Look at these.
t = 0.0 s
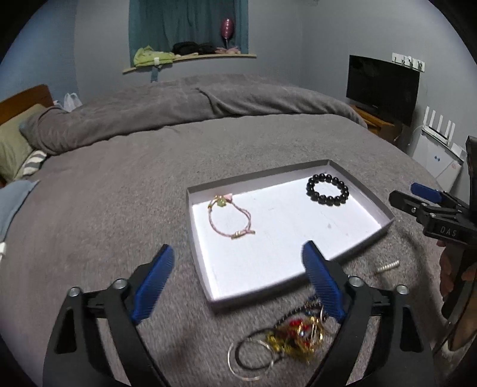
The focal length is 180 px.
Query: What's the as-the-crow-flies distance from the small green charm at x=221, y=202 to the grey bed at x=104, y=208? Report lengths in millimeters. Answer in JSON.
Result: {"value_mm": 247}
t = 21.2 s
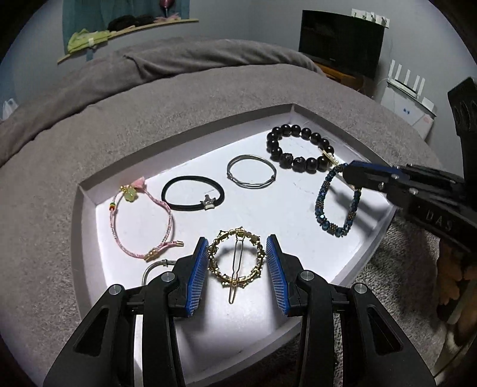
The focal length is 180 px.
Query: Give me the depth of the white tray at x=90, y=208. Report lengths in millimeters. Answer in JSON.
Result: {"value_mm": 141}
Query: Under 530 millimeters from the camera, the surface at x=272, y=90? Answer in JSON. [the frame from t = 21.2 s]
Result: {"value": true}
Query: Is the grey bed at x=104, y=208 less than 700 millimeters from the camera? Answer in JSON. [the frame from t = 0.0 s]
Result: {"value": true}
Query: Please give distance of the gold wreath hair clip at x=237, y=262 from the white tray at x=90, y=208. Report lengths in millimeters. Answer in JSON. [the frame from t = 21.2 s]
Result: {"value_mm": 155}
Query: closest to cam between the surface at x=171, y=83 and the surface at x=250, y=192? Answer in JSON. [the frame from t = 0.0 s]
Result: {"value": "surface at x=250, y=192"}
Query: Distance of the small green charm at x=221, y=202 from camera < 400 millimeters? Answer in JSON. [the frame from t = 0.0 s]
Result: {"value": true}
